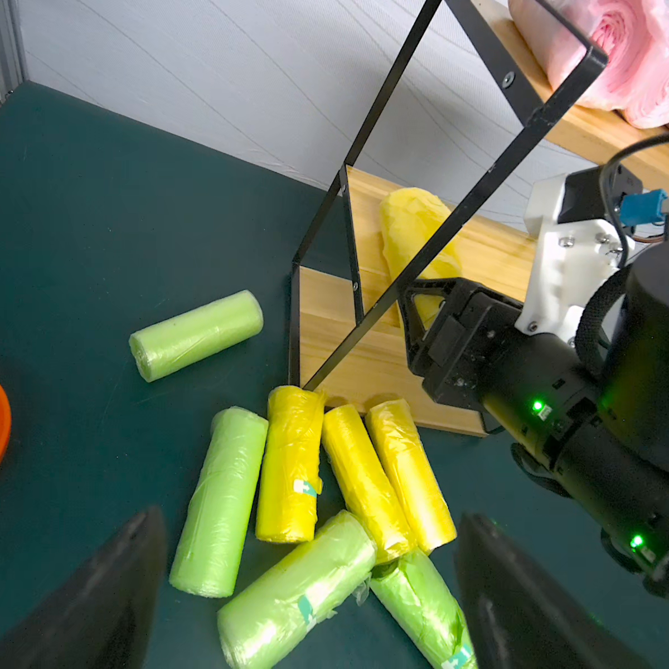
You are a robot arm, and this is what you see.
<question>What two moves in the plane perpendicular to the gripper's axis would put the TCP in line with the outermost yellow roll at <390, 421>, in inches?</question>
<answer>It's 3.3 inches right and 7.3 inches down in the gripper's frame.</answer>
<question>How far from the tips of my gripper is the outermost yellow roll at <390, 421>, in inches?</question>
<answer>Around 12.9 inches, I'd say.</answer>
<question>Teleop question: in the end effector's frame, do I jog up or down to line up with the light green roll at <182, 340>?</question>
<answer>In the gripper frame, the vertical direction toward the light green roll at <182, 340> is down.</answer>
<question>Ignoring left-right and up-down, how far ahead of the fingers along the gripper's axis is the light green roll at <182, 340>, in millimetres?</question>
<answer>268 millimetres forward.</answer>
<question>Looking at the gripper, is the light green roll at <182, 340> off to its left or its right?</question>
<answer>For the light green roll at <182, 340>, it's left.</answer>
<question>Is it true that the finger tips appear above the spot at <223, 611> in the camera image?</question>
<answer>Yes.</answer>
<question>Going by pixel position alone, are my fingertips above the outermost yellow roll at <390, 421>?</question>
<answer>No.</answer>
